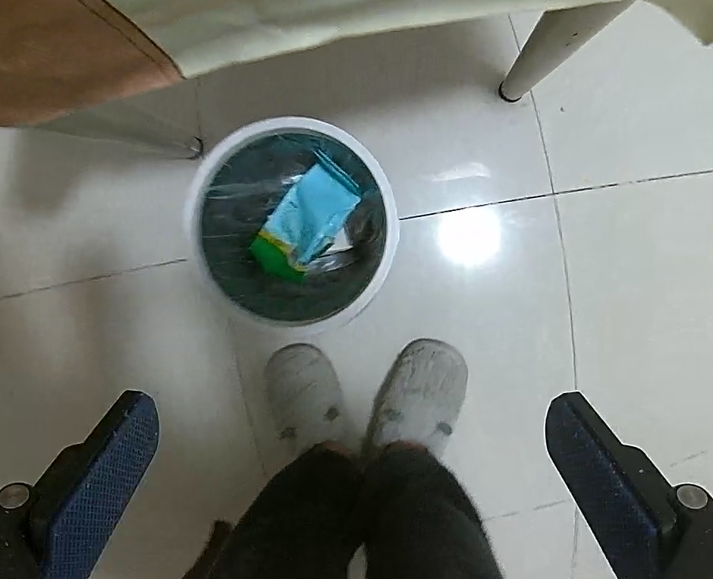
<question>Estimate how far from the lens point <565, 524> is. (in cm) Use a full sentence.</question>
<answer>The range from the camera to point <565, 524> is 79.9 centimetres.</answer>
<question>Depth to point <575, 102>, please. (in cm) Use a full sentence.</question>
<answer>The camera sees point <575, 102> at a depth of 70.1 centimetres.</answer>
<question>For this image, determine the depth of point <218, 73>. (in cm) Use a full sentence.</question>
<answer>From the viewpoint of this photo, point <218, 73> is 74.1 centimetres away.</answer>
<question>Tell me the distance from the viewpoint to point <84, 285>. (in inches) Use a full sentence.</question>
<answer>The camera sees point <84, 285> at a depth of 31.9 inches.</answer>
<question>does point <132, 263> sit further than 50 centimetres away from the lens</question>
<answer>Yes</answer>
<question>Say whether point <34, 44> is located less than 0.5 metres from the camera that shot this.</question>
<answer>Yes</answer>
